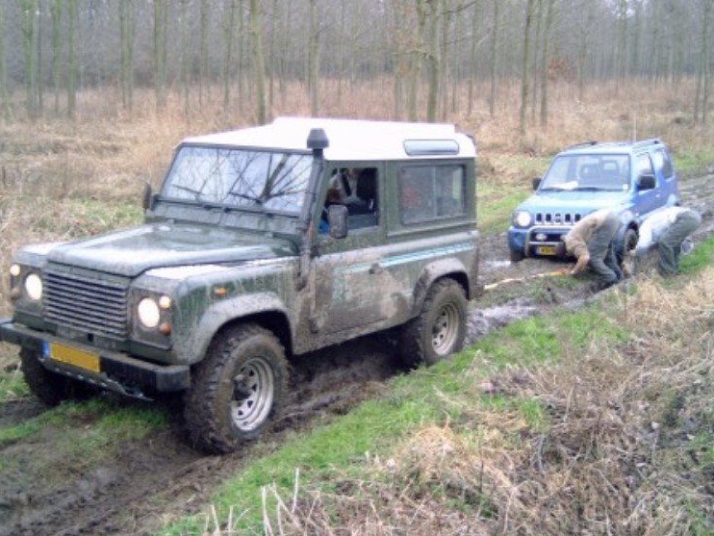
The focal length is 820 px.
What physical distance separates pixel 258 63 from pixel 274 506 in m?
12.7

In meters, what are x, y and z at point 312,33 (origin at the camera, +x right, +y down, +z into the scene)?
(-1.23, -6.44, 22.42)

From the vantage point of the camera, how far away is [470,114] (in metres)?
30.3

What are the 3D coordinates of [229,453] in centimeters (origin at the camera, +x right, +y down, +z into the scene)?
(-89, 129, 569)

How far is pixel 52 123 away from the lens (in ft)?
83.5

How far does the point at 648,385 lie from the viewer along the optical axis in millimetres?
6877

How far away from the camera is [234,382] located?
564cm

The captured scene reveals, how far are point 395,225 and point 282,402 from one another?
195cm

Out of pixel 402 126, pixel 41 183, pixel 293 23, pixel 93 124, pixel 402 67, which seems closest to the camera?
pixel 402 126

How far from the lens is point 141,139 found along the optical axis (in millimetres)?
18552

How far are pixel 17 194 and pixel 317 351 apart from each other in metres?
6.46

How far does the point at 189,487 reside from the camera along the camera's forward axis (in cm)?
527

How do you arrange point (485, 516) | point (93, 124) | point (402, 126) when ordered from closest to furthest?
1. point (485, 516)
2. point (402, 126)
3. point (93, 124)

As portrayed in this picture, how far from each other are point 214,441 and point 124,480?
0.63 meters

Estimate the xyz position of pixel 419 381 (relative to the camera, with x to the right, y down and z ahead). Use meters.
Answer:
(0.55, 1.00, 7.19)

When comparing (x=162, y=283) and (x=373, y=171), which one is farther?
(x=373, y=171)

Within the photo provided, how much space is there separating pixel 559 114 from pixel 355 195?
88.1 ft

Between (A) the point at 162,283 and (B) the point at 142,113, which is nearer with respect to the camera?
(A) the point at 162,283

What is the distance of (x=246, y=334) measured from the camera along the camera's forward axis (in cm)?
575

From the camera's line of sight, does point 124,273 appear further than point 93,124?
No

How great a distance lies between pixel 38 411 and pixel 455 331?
397 centimetres

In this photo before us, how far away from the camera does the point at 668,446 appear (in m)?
6.26

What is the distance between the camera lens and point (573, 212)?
11.8 m
